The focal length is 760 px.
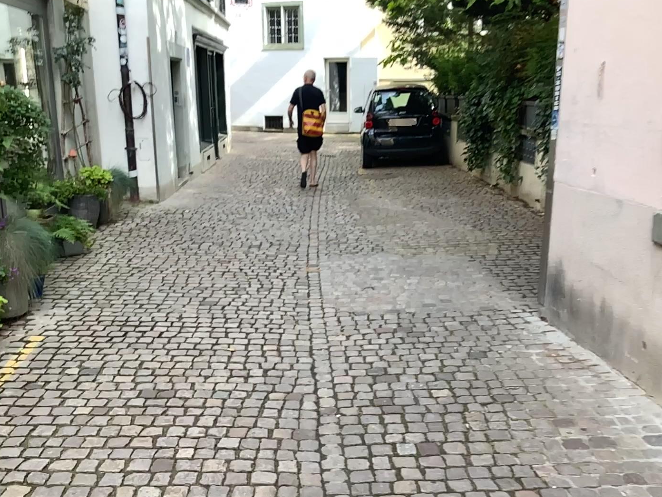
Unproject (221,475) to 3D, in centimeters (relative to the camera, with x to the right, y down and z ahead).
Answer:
(-43, 88, 292)

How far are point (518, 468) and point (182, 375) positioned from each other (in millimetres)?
1808

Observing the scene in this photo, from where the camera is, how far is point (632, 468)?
294 cm

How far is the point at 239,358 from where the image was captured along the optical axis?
4.22m

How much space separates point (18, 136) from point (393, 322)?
2.58 m

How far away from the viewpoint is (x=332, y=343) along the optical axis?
4.51 metres

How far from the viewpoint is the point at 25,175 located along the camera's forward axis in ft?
15.4

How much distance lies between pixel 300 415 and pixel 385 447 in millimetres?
497

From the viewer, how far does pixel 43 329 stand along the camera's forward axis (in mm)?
4678

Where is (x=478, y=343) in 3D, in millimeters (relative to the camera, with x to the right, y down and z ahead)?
(871, 562, 4470)

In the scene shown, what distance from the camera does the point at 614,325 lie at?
13.0 feet

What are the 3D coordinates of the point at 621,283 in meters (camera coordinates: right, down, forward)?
(1.48, 0.18, 3.88)

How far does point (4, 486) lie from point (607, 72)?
3444 mm

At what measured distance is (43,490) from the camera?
9.15ft

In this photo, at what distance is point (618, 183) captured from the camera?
390 cm

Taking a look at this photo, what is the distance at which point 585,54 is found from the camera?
427cm
